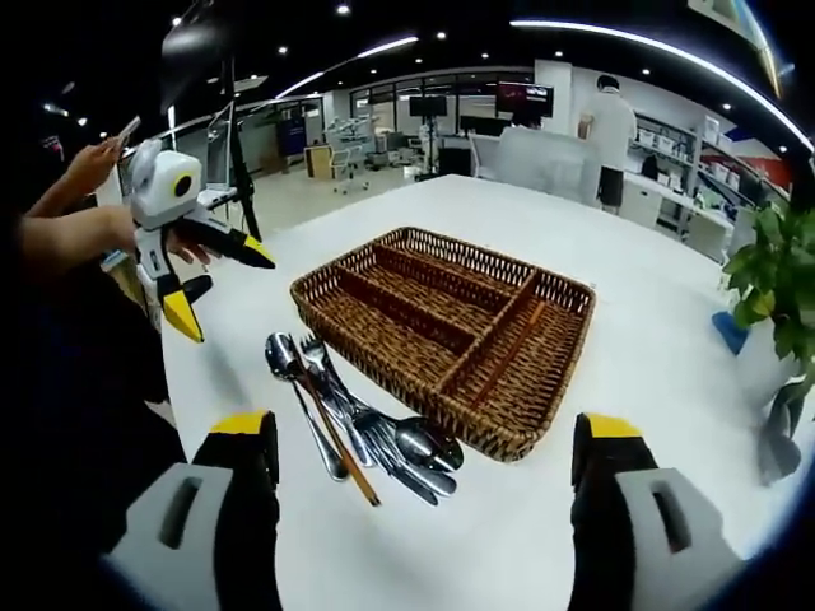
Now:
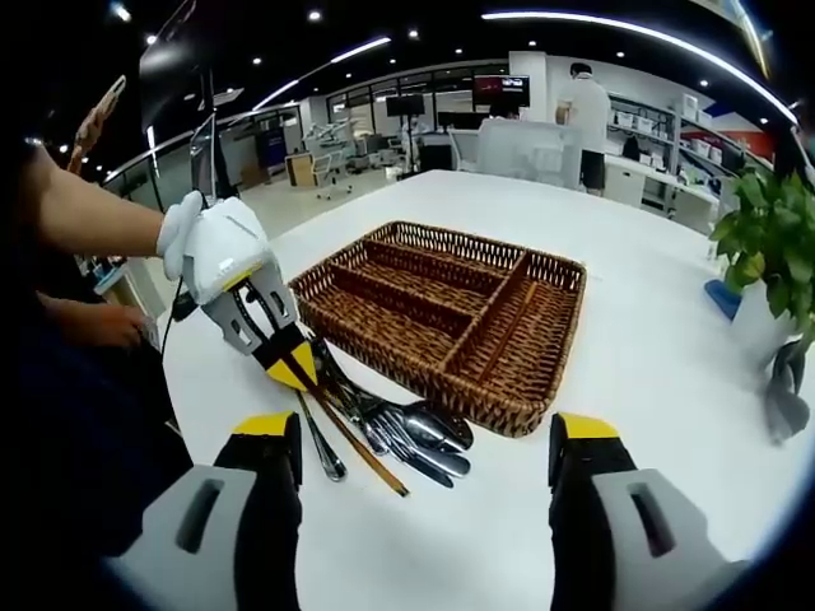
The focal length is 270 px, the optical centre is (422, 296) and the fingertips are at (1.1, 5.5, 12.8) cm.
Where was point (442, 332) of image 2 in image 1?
[444, 348]
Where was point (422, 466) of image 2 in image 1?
[408, 481]
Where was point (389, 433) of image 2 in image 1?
[378, 444]
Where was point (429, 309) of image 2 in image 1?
[432, 323]
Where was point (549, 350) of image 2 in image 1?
[549, 375]
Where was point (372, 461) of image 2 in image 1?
[355, 471]
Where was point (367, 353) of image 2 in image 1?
[365, 362]
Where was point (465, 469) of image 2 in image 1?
[451, 488]
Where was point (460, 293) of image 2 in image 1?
[466, 308]
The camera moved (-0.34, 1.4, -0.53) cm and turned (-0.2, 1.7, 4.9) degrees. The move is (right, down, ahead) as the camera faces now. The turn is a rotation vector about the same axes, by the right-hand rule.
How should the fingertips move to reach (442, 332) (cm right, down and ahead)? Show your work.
In image 1: (444, 348)
Lens distortion: small
With the camera's turn undone = (444, 348) rotated by (0.2, -1.7, -4.9) degrees = (440, 345)
Shift in y = 345 - 332 = 13 px
Pixels from centre = 345 - 296 = 49 px
Depth = (focal length * move down - pixels from centre * move ahead) / shift = (270 * 1.4 - 49 * (-0.53)) / 13 = (378 - (-25.97)) / 13 = 403.97 / 13 = 31.1 cm
Right of the camera = (x - centre x) * depth / focal length = (442 - 422) * 31.1 / 270 = 2.3 cm
Down from the camera = (y - centre y) * depth / focal length = (332 - 296) * 31.1 / 270 = 4.1 cm
From the fingertips = (right, down, depth) - fingertips = (2.3, 4.1, 31.1) - (1.1, 5.5, 12.8) = (1.2, -1.4, 18.3) cm
Is that point where the fingertips would close? no
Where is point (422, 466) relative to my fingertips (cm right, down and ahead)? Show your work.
In image 1: (408, 481)
Lens distortion: too large to triangulate
Depth by eye ~ 20.0 cm
Right of the camera ~ 0.0 cm
Down from the camera ~ 14.7 cm
From the fingertips = (right, down, depth) - fingertips = (0.0, 14.7, 20.0) - (1.1, 5.5, 12.8) = (-1.1, 9.2, 7.2) cm
Is that point where the fingertips would close? no
